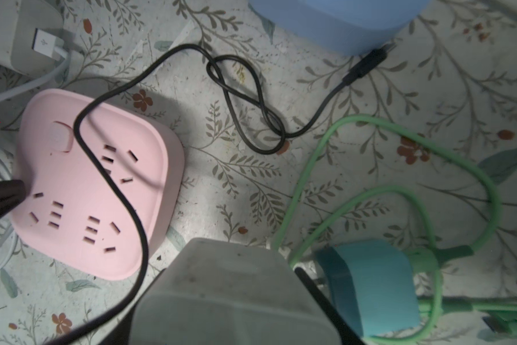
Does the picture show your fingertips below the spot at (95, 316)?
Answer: no
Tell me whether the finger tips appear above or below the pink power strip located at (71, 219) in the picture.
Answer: below
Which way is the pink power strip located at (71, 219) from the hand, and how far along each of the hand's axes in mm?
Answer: 97 mm left, 8 mm up and 31 mm forward
